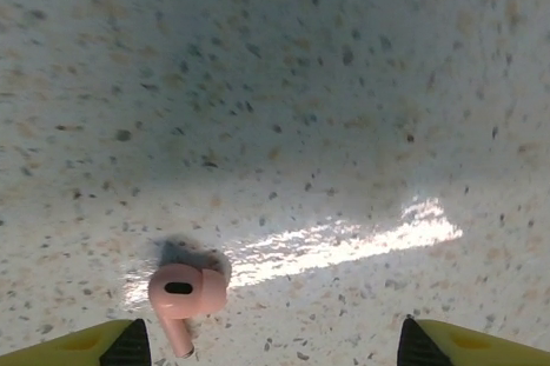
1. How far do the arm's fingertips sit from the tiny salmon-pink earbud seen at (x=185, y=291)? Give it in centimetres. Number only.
4.0
